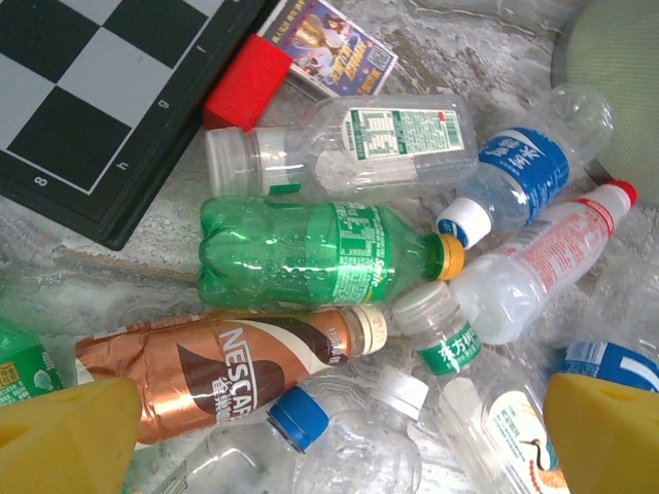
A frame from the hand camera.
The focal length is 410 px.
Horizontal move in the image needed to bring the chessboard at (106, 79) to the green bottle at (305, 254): right.
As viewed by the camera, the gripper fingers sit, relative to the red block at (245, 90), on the right.
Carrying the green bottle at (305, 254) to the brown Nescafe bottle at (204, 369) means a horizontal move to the left in the frame.
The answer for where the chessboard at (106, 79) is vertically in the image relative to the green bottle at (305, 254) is up.
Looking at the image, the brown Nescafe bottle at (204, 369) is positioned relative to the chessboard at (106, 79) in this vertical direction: down.
